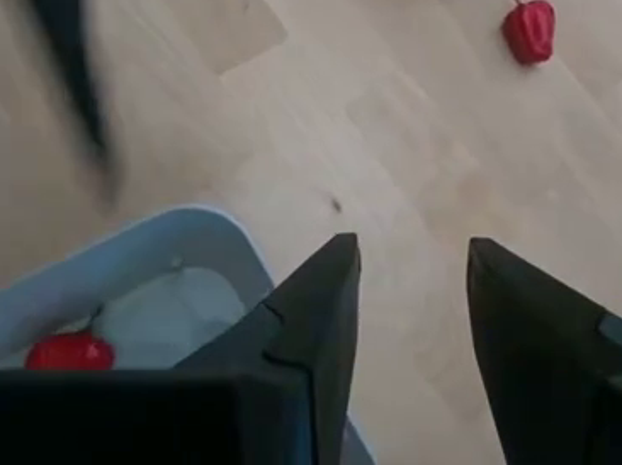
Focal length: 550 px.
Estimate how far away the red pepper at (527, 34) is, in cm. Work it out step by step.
Actual size ≈ 3.7 cm
Endpoints: (524, 63), (532, 0)
Size in pixels = √((532 − 524)² + (63 − 0)²) = 64 px
Distance from the camera = focal length × actual size ÷ size in pixels = 550 × 3.7 ÷ 64 = 31.8 cm
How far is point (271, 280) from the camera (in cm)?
18.8
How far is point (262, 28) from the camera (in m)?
0.31
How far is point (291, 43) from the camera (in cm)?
30.9
